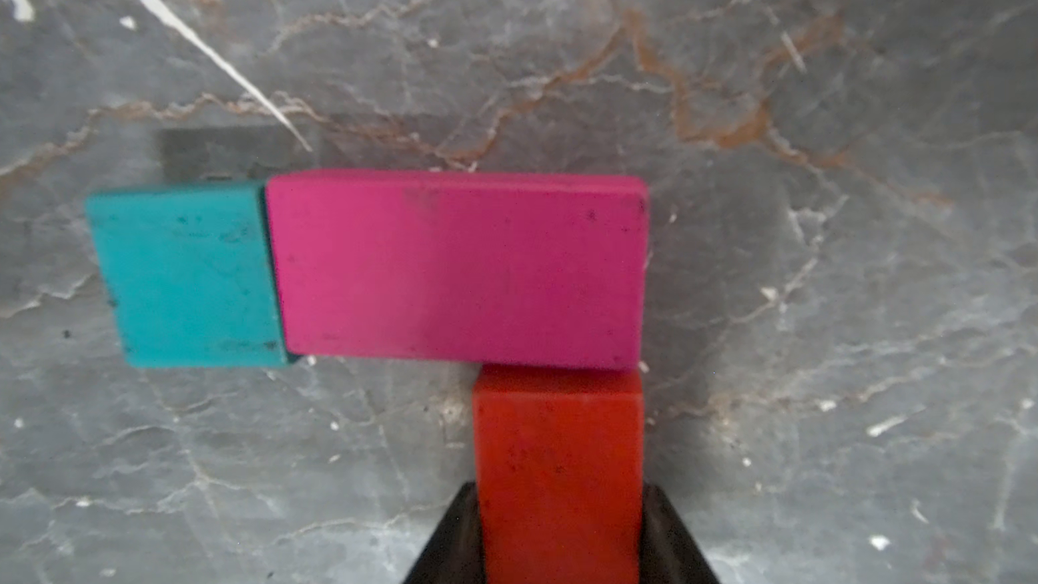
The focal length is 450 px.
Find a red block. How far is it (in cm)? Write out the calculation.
Pixel: (555, 420)
Edge pixels: (480, 505), (640, 505)
Size in pixels = 640 - 480 = 160 px
True size ~ 2.8 cm
Distance = focal length * true size / size in pixels = 450 * 2.8 / 160 = 7.9 cm
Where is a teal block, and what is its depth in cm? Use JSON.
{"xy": [181, 241], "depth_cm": 7.4}
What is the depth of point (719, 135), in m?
0.079
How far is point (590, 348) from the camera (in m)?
0.073
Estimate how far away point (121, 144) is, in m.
0.086
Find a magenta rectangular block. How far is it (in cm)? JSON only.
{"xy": [430, 267], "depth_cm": 7.1}
